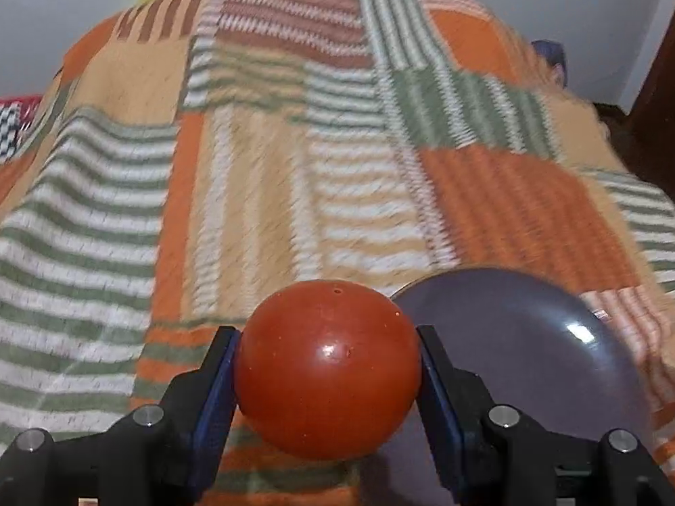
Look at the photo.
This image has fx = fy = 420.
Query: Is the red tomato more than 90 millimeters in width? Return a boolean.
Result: False
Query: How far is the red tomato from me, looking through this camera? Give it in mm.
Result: 89
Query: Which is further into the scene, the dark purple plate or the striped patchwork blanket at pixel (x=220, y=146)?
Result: striped patchwork blanket
